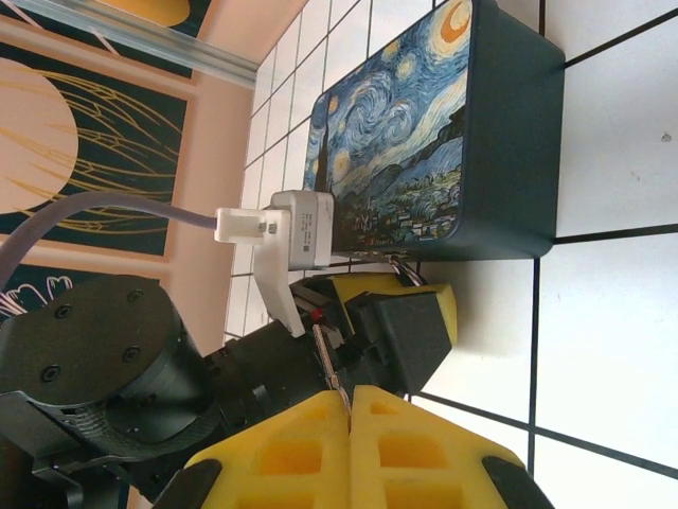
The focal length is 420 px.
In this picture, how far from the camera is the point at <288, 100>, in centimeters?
about 62.3 cm
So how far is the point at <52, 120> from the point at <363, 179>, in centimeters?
about 68.5 cm
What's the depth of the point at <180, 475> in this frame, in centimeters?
about 6.1 cm
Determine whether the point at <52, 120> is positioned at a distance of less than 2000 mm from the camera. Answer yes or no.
yes
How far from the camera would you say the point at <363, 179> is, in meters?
about 0.259 m
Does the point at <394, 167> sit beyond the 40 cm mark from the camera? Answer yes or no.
no
